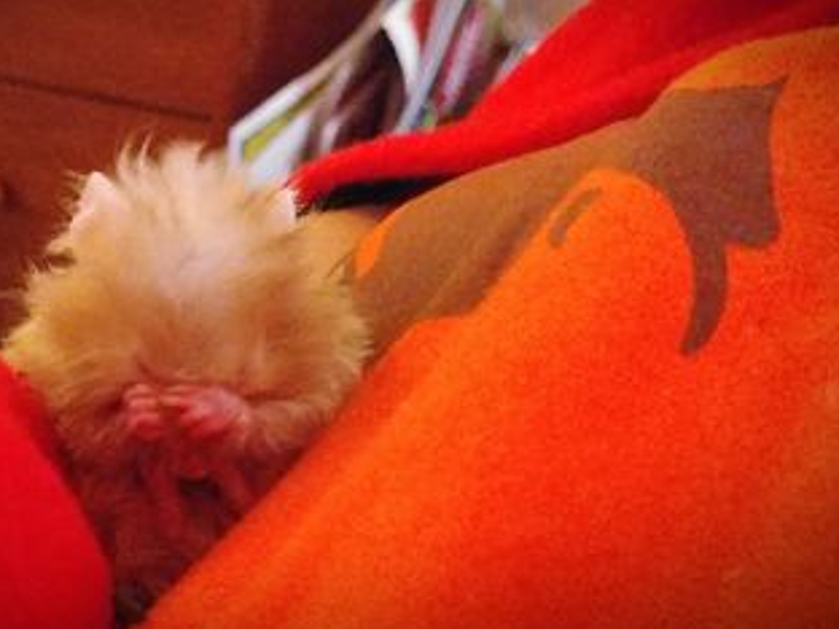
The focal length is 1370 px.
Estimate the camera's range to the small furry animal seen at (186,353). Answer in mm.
From where the picture was taken, the small furry animal seen at (186,353) is about 366 mm away.

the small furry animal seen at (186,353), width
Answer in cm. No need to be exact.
The width across the small furry animal seen at (186,353) works out to 9 cm.

